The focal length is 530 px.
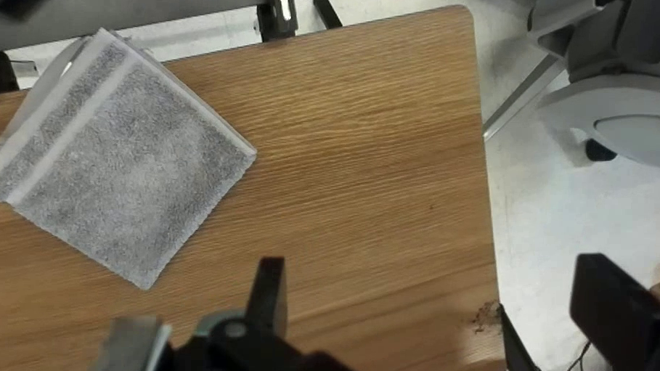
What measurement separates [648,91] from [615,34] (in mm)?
92

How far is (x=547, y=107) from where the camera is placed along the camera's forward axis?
1006mm

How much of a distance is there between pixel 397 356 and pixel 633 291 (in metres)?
0.509

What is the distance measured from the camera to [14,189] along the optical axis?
0.454 metres

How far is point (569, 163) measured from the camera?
5.225 feet

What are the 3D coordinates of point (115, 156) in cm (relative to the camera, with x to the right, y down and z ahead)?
(-18.1, -2.4, 45.9)

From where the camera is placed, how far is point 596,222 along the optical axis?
1667 millimetres

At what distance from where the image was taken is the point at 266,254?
1.779 ft

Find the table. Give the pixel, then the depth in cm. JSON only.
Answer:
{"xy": [350, 172], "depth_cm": 54.5}

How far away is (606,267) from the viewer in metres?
0.142

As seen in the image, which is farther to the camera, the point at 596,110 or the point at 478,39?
the point at 478,39

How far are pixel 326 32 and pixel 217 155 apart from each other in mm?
155

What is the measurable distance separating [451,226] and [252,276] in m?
0.224

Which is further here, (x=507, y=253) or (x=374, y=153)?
(x=507, y=253)

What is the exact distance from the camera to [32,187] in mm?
455

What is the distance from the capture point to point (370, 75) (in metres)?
0.529

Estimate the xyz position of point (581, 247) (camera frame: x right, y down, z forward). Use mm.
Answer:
(804, 198, 1676)

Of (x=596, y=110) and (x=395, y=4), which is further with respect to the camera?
(x=395, y=4)
